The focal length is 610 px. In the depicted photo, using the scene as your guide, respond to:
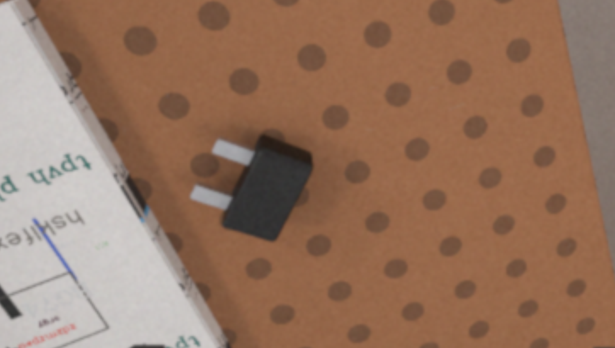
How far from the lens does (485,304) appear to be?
12.49 inches

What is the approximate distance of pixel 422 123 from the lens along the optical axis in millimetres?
268

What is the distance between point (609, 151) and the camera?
0.919 meters

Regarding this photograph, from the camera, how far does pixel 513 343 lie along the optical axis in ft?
1.086

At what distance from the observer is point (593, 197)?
0.292m

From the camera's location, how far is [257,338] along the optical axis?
0.315 m

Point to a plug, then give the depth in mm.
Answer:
(259,185), 257 mm

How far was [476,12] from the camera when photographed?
0.245 metres

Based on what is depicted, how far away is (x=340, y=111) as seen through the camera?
10.37 inches
